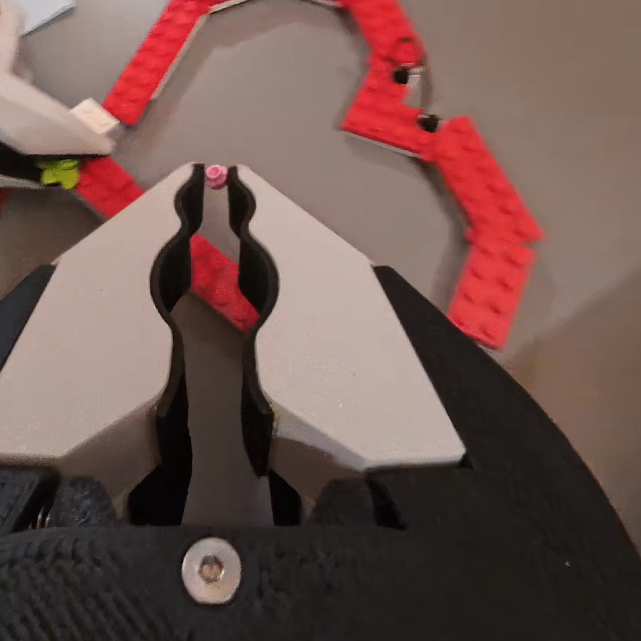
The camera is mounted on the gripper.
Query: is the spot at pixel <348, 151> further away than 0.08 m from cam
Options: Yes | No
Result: Yes
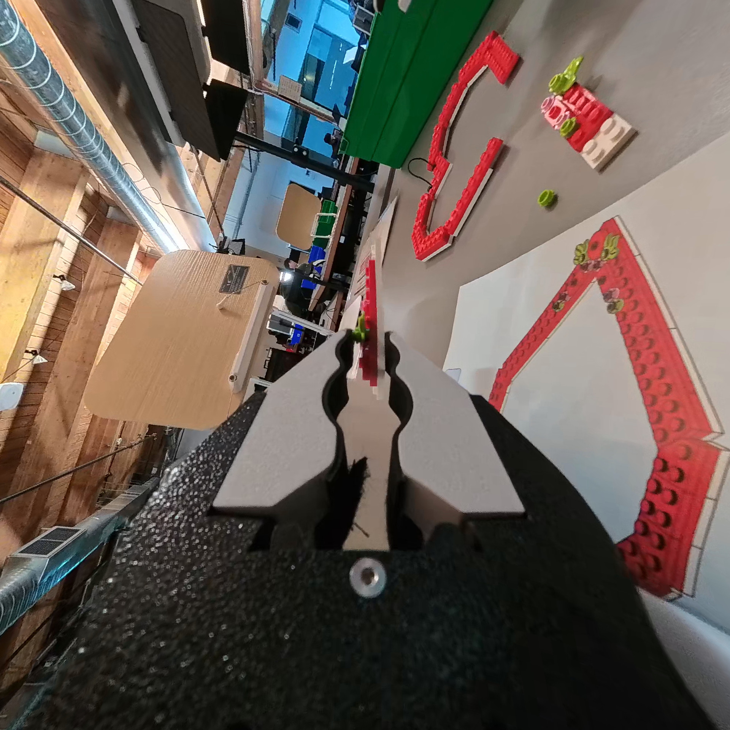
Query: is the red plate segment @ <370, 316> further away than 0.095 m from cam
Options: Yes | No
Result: Yes
